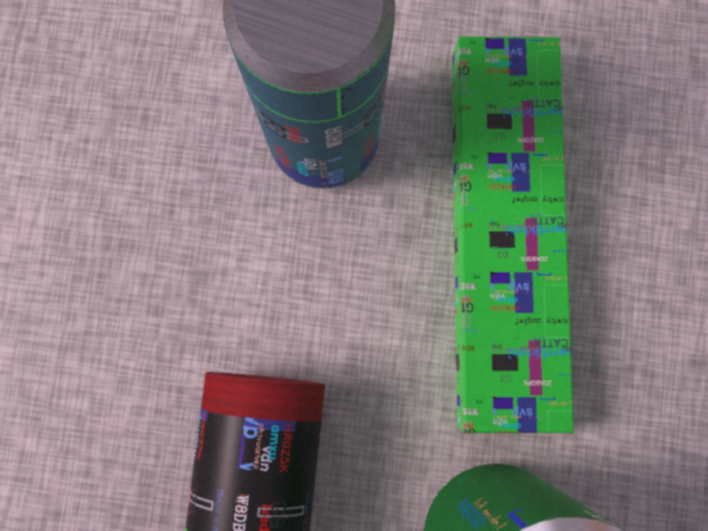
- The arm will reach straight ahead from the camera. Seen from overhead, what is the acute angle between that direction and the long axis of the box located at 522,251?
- 3 degrees.
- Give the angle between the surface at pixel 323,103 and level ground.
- 90 degrees.
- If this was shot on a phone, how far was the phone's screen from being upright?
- 83 degrees.
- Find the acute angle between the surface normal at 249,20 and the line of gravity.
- 0 degrees.
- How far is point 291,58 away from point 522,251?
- 0.15 m.
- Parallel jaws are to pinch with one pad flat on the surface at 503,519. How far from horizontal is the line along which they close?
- 0 degrees.
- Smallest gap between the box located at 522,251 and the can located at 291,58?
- 0.04 m.
